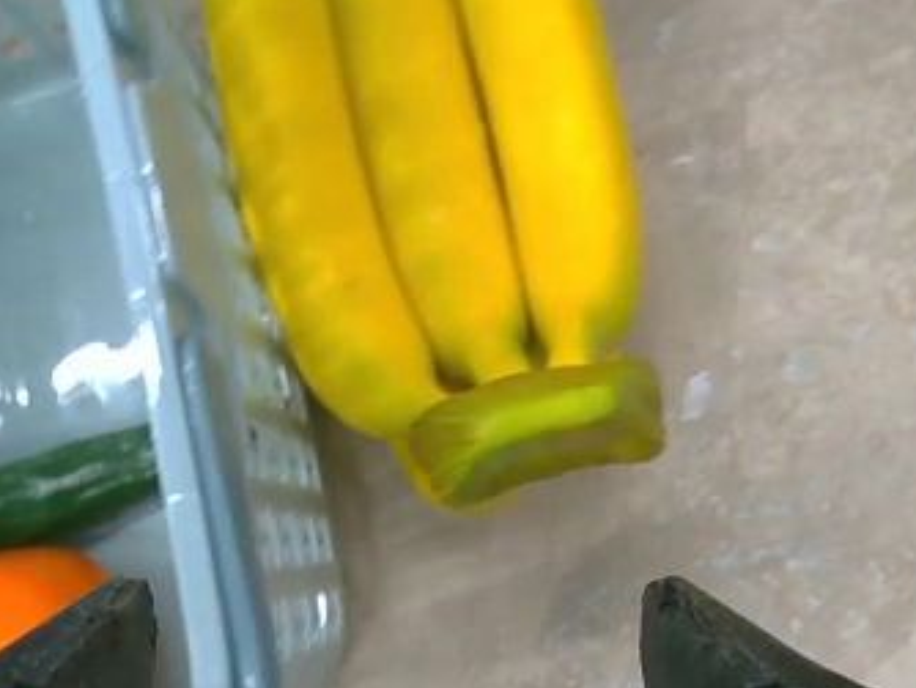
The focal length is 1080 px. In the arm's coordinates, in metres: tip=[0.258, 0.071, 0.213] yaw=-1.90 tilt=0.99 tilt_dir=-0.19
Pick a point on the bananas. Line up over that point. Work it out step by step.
Bananas: pixel (429, 121)
Where the gripper would land: (537, 587)
Gap right in the image: about -0.019 m
Gap up in the image: about 0.124 m
Image right, in the arm's axes = (cos(yaw), sin(yaw)) = (cos(-1.90), sin(-1.90)) = (-0.323, -0.946)
Image up, in the arm's axes = (-sin(yaw), cos(yaw)) = (0.946, -0.323)
Move = gap right * image right + gap up * image up = -0.019 * (-0.323, -0.946) + 0.124 * (0.946, -0.323) = (0.123, -0.022) m
New position = tip + move = (0.258, 0.071) + (0.123, -0.022) = (0.381, 0.049) m
Distance to move = sqrt(0.123^2 + (-0.022)^2) = 0.125 m
Lined up already (within 0.02 m)? 0.125 >= 0.02, so no
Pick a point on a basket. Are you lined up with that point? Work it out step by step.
Basket: pixel (171, 365)
Where the gripper would land: (537, 587)
Gap right in the image: about -0.048 m
Gap up in the image: about 0.042 m
Image right, in the arm's axes = (cos(yaw), sin(yaw)) = (cos(-1.90), sin(-1.90)) = (-0.323, -0.946)
Image up, in the arm's axes = (-sin(yaw), cos(yaw)) = (0.946, -0.323)
Move = gap right * image right + gap up * image up = -0.048 * (-0.323, -0.946) + 0.042 * (0.946, -0.323) = (0.055, 0.032) m
New position = tip + move = (0.258, 0.071) + (0.055, 0.032) = (0.313, 0.103) m
Distance to move = sqrt(0.055^2 + 0.032^2) = 0.064 m
Lined up (within 0.02 m)? 0.064 >= 0.02, so no
